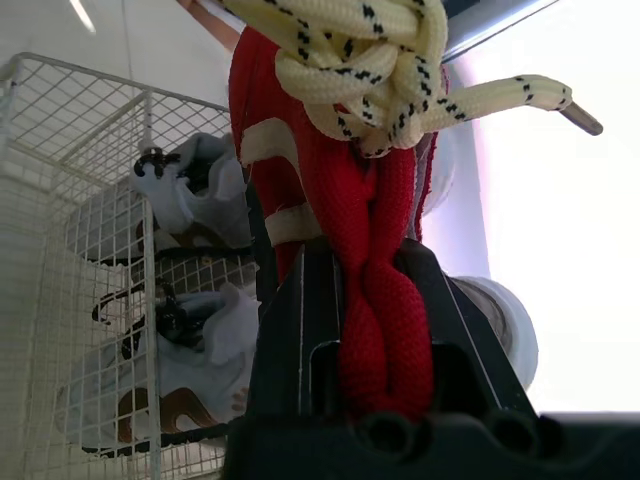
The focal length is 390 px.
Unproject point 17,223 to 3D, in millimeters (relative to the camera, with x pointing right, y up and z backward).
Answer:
(-240, 12, -305)

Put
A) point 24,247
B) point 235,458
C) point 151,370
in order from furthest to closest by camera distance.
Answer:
point 24,247 > point 151,370 > point 235,458

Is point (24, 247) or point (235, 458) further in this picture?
point (24, 247)

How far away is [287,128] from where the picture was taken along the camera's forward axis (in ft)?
0.30

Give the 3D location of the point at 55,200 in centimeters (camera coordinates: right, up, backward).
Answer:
(-23.2, 3.3, -33.6)

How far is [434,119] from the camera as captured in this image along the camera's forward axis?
65mm

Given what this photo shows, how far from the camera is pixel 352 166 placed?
72 millimetres

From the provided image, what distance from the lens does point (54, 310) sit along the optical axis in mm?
304

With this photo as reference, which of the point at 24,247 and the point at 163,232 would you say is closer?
the point at 163,232

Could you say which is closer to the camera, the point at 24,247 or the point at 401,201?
the point at 401,201

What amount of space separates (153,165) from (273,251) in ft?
0.46

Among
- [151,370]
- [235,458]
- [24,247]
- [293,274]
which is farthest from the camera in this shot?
[24,247]

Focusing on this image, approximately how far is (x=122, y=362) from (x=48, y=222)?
203 millimetres

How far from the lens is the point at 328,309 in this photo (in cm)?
6.4

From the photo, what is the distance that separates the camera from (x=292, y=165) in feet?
0.31

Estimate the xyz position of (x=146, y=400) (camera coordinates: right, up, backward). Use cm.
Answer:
(-8.3, -7.7, -18.3)

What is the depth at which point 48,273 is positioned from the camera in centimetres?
31.1

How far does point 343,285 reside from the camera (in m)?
0.07

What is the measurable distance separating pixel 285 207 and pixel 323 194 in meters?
0.03

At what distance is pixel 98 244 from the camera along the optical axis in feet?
0.81

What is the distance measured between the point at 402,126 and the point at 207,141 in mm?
185

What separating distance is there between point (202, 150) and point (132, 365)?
4.76 inches
